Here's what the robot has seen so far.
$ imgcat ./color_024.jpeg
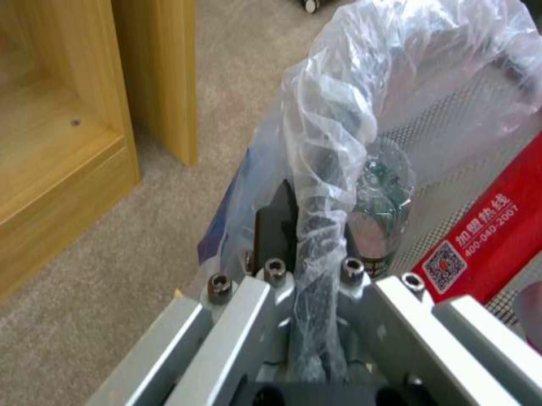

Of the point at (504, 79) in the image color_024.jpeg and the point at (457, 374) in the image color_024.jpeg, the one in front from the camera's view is the point at (457, 374) in the image color_024.jpeg.
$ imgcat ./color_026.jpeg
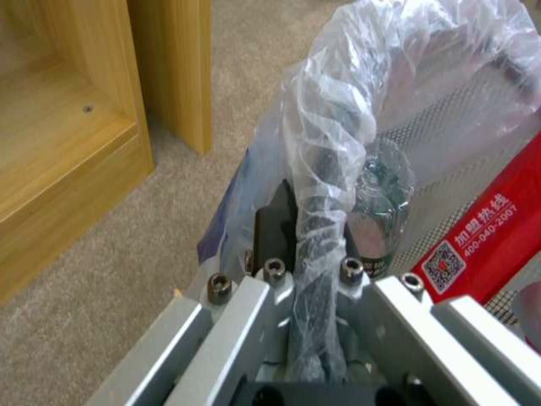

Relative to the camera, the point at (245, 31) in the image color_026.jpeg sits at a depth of 94.0 cm.
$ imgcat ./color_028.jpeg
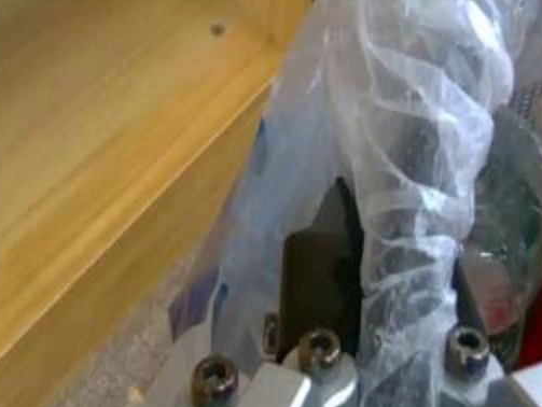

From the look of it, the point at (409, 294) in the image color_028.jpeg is 10.2 cm from the camera.
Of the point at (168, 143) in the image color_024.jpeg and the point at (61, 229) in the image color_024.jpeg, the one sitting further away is the point at (168, 143) in the image color_024.jpeg.
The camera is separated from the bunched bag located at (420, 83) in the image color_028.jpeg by 11.1 cm.
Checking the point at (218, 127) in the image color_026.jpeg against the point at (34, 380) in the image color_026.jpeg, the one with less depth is the point at (34, 380) in the image color_026.jpeg.
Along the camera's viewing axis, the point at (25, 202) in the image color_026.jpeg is 32.6 cm out.
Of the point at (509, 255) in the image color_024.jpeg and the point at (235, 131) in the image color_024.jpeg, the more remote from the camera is the point at (235, 131) in the image color_024.jpeg.
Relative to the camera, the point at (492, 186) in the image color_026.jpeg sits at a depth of 17.5 cm.
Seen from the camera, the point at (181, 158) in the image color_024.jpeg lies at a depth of 55.1 cm.
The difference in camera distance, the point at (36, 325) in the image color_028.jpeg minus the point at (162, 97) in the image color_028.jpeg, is -8.8 cm.
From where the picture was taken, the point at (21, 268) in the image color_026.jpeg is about 35.1 cm away.
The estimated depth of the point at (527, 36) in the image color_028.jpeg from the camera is 12.3 cm.
